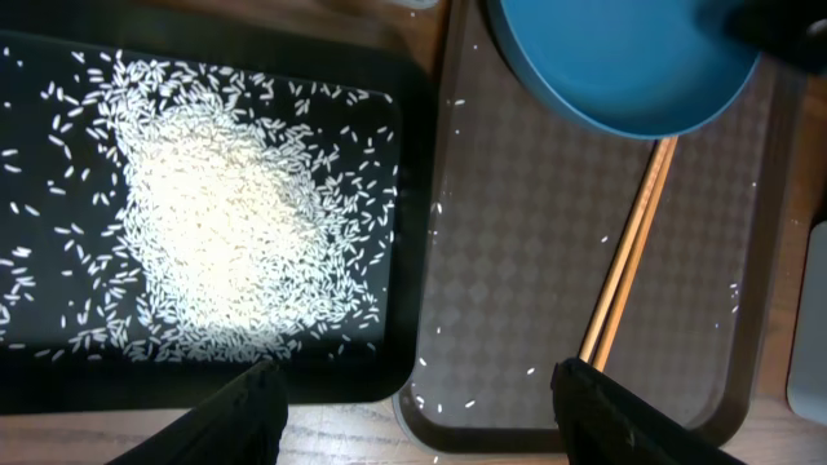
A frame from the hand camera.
- how do i move the hand so it points straight at the black tray @ (70, 385), left/right and up/down
- Left by 171 mm, then down by 86 mm.
- the depth at the black tray @ (70, 385)?
- 206 mm.
